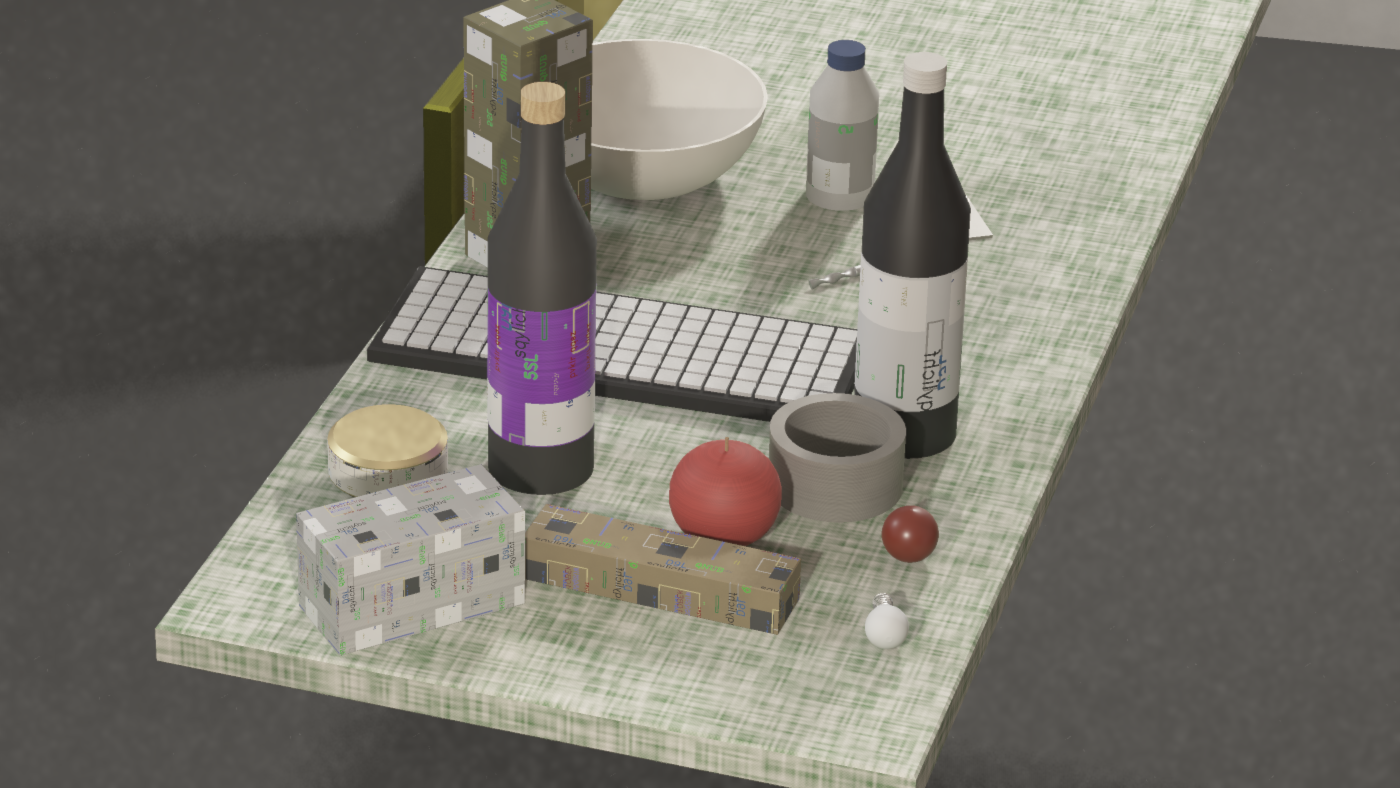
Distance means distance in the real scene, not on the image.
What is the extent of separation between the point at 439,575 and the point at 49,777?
137.0cm

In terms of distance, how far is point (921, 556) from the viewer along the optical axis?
2922 mm

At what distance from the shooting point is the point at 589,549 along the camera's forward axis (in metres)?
2.880

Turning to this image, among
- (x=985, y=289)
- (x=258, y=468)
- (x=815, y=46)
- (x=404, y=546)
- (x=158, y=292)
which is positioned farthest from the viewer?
(x=158, y=292)

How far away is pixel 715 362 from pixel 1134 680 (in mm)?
1264

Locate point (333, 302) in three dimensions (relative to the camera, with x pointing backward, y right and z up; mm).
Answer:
(-4900, -425, 106)

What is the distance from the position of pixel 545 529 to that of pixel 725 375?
0.890 ft

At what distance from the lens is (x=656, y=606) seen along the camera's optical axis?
2880 mm

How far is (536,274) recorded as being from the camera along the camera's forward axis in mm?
2909

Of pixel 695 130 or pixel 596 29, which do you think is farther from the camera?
pixel 596 29

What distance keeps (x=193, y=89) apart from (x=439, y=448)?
2442mm

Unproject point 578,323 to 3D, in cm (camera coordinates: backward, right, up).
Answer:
(-294.1, -8.4, 4.9)

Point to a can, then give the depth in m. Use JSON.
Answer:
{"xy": [385, 449], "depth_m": 2.983}

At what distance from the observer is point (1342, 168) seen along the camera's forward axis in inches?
206.41

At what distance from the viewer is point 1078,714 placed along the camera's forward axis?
423.1cm

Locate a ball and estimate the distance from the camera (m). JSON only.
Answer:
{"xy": [910, 534], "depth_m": 2.913}

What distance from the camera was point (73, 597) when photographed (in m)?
4.367

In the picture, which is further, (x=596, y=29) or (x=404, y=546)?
(x=596, y=29)

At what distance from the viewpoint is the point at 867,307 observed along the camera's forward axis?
9.878 ft
